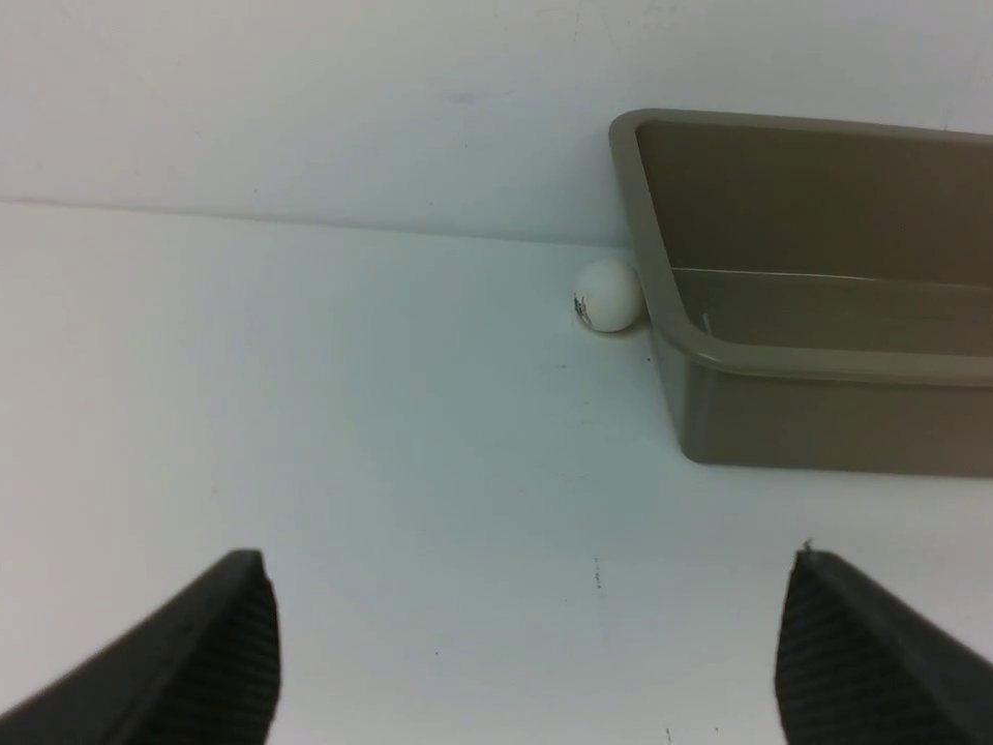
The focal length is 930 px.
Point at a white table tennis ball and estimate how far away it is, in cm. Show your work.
Position in the image: (607, 291)
Edges: (609, 260), (609, 332)
Size in pixels = 332 - 260 = 72 px
Physical size ≈ 4.0 cm
Distance = focal length × physical size / size in pixels = 930 × 4.0 / 72 = 51.7 cm
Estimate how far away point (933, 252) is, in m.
0.59
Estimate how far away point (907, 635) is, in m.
0.09
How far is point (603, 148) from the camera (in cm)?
55.7
